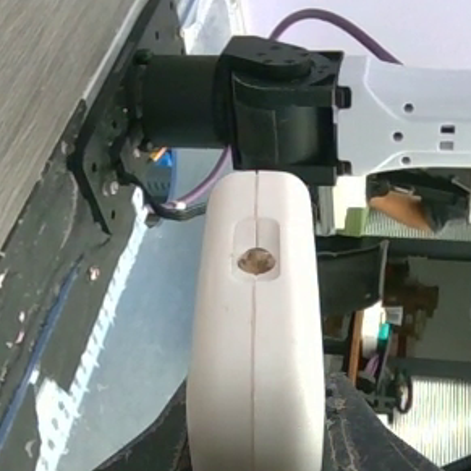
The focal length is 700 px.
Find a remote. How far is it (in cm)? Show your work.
Position in the image: (254, 339)
Opposite edges: (186, 424), (322, 424)
Apparent size = 322 - 186 = 136 px
Actual size: about 1.6 cm
Depth = focal length * actual size / apparent size = 700 * 1.6 / 136 = 8.2 cm
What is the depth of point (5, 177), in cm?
34.2
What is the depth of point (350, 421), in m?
0.105
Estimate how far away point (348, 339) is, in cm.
319.7
